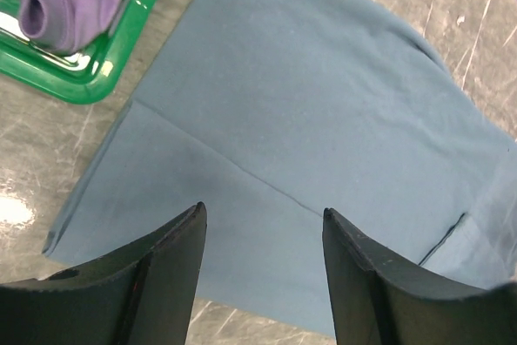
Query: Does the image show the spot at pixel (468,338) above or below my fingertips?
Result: The spot at pixel (468,338) appears below the fingertips in the image.
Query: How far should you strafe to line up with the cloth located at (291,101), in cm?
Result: About 1.6 centimeters to the right, I think.
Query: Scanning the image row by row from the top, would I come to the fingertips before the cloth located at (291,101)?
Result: No.
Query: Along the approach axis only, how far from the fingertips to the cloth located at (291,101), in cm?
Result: I'd say 16.8 centimeters.
